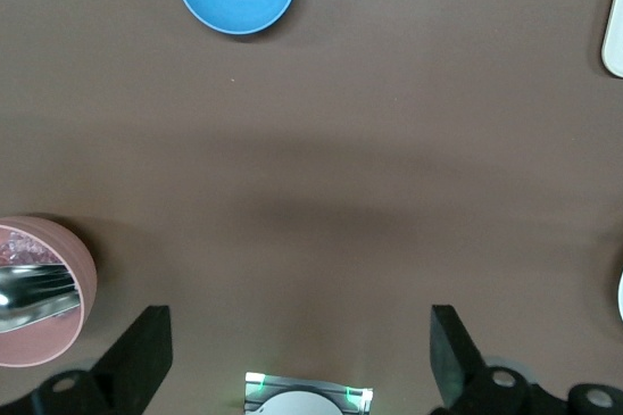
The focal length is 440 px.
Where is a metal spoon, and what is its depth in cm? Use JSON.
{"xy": [6, 297], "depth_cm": 56.4}
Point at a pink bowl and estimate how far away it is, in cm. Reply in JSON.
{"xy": [36, 342], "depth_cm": 58.7}
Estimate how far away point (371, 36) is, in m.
0.539
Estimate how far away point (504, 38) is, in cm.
53.7
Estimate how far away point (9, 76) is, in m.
0.560
